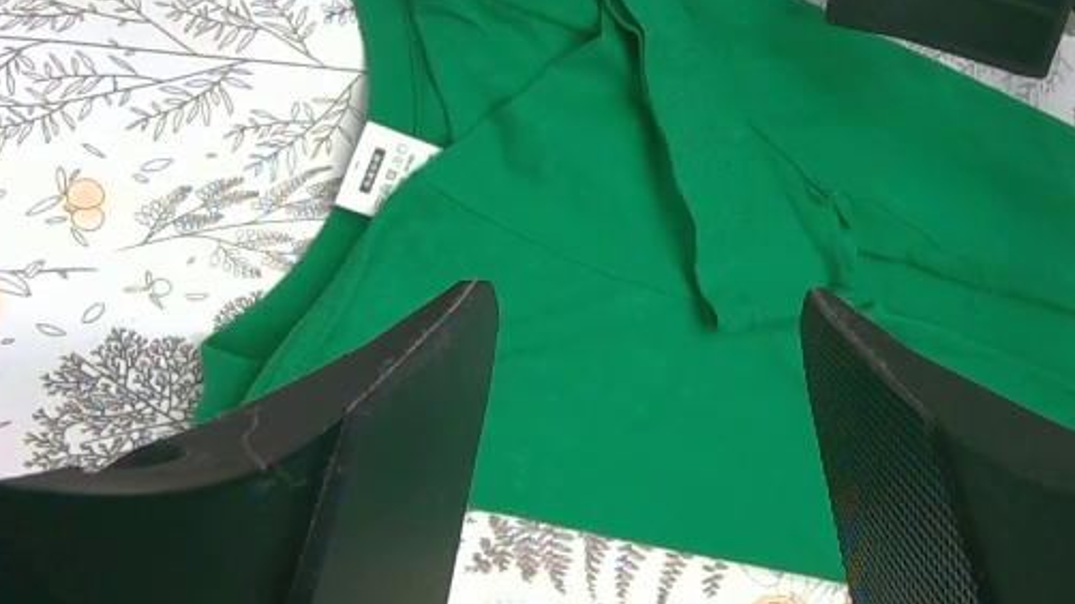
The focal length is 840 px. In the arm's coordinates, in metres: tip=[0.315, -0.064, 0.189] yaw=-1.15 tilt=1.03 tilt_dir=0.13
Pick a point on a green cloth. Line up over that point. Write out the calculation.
Green cloth: at (677, 153)
Spot straight below the gripper: (447, 291)
Offset right in the picture ≈ 0.080 m
Offset up in the picture ≈ 0.052 m
Picture right, in the arm's axes = (cos(yaw), sin(yaw)) = (cos(-1.15), sin(-1.15)) = (0.408, -0.913)
Picture up, in the arm's axes = (-sin(yaw), cos(yaw)) = (0.913, 0.408)
Move = offset right × picture right + offset up × picture up = 0.080 × (0.408, -0.913) + 0.052 × (0.913, 0.408) = (0.080, -0.052) m
New position = tip + move = (0.315, -0.064) + (0.080, -0.052) = (0.395, -0.116) m
Distance to move = √(0.080² + (-0.052)²) = 0.095 m
Already lined up (within 0.02 m)? 0.095 ≥ 0.02, so no
